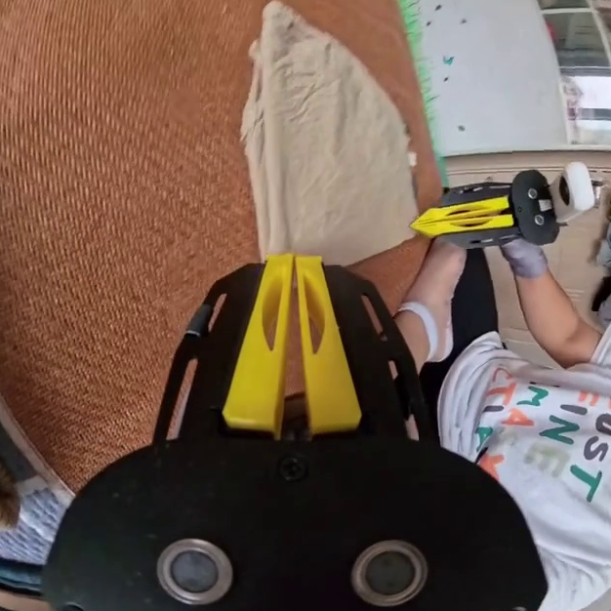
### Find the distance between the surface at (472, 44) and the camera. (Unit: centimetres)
145.5 cm

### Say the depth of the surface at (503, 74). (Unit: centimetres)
145.0 cm

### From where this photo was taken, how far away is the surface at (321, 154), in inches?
17.9 in

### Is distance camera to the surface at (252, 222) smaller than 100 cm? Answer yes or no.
Yes

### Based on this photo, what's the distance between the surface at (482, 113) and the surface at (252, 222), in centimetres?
267.0 cm

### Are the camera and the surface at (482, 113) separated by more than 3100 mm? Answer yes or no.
No

